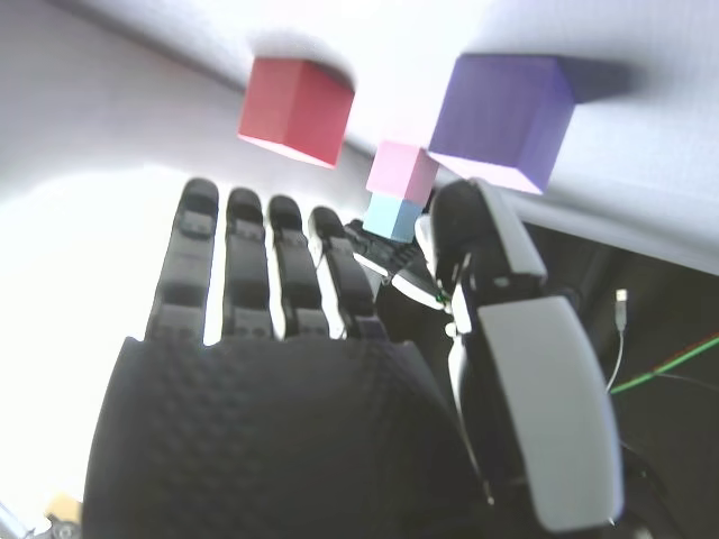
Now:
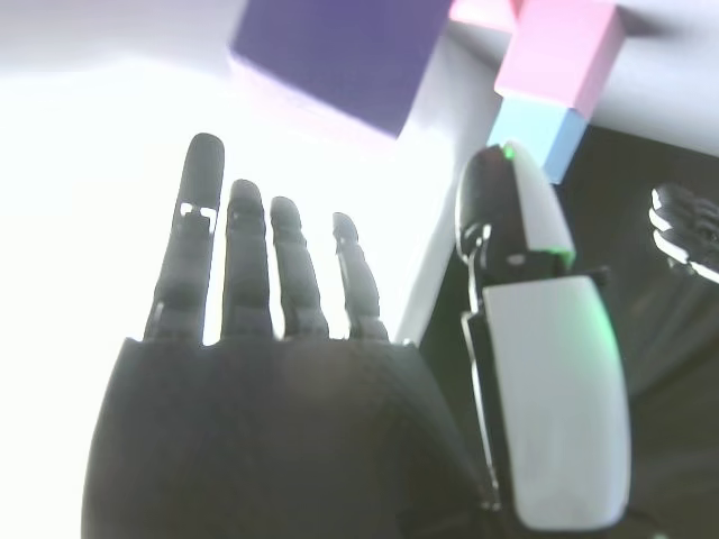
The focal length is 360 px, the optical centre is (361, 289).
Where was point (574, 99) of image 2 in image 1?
[404, 194]
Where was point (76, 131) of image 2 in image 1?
[118, 197]
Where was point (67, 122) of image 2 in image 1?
[114, 192]
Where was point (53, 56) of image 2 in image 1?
[114, 159]
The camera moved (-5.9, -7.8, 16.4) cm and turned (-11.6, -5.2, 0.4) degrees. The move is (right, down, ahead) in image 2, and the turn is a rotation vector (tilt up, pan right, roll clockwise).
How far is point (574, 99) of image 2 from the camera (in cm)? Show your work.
Same point in image 1: (404, 194)
Lens distortion: too large to triangulate
Estimated depth ≈ 24.7 cm
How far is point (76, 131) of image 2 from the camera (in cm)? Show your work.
Same point in image 1: (118, 197)
Lens distortion: too large to triangulate
Estimated depth ≈ 19.4 cm
